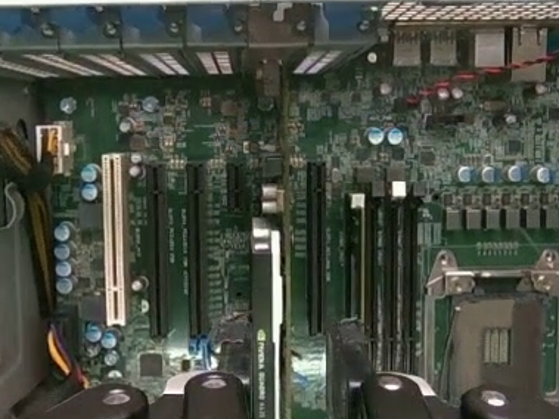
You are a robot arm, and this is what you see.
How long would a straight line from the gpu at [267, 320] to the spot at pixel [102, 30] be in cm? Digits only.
12.6
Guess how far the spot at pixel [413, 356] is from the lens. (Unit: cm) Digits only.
31.6
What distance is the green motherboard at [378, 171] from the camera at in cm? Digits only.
30.2
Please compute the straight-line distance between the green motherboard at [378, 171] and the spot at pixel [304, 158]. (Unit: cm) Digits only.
3.9
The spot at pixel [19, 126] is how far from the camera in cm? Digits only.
27.3
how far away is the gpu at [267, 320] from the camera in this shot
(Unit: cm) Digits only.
23.4
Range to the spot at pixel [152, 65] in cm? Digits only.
23.4
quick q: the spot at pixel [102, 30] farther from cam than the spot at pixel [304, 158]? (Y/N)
N.
